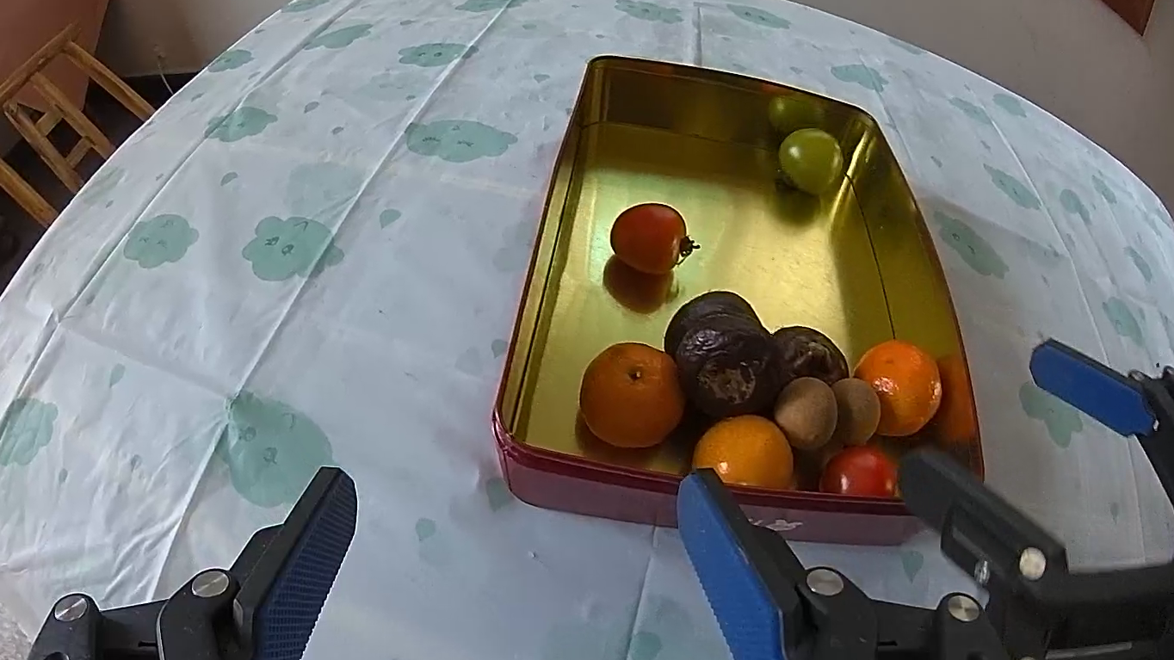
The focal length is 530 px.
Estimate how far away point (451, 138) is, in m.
0.30
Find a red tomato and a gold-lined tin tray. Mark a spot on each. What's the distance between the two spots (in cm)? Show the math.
Red tomato: pixel (651, 238), depth: about 21.7 cm
Gold-lined tin tray: pixel (847, 262), depth: about 23.5 cm
Difference across the image: about 11.5 cm
Depth difference = 23.5 - 21.7 = 1.8 cm
Distance = sqrt(difference across the image^2 + depth difference^2) = sqrt(11.5^2 + 1.8^2) = 11.6 cm
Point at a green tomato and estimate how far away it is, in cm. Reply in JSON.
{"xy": [809, 157], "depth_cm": 24.7}
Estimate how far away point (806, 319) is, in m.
0.22
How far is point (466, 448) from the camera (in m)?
0.19
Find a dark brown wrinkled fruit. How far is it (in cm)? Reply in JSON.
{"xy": [727, 359], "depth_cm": 16.2}
